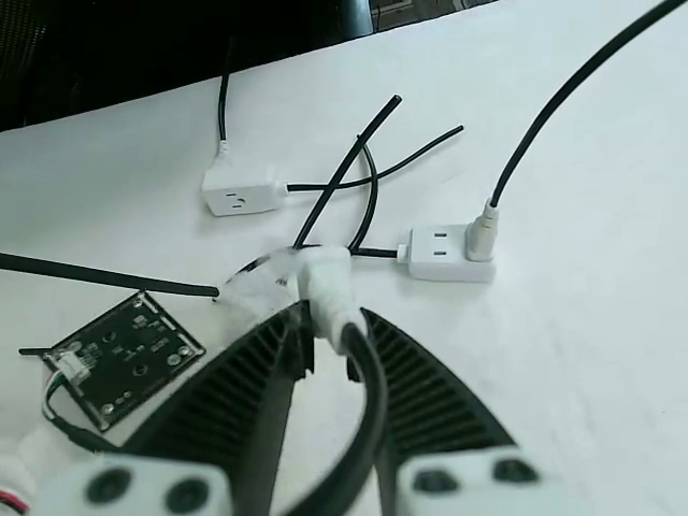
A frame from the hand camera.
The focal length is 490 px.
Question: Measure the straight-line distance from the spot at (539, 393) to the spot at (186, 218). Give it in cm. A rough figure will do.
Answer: ~26 centimetres.

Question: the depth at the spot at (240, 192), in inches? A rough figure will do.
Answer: ~13 inches.

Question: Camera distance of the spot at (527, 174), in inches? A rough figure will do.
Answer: ~12 inches.

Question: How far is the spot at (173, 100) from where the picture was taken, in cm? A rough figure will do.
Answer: ~43 centimetres.

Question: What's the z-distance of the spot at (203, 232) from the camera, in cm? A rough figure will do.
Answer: ~34 centimetres.

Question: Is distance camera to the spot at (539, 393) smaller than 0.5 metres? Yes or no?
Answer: Yes.

